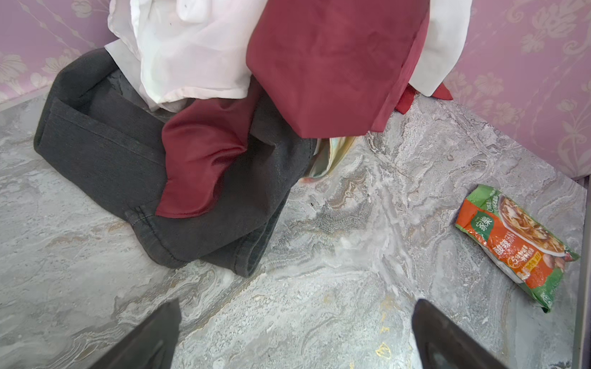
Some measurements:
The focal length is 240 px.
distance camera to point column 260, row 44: 0.189 m
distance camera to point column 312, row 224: 0.306 m
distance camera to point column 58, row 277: 0.236 m
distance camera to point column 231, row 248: 0.250 m
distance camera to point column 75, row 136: 0.262 m
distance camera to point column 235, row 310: 0.250 m
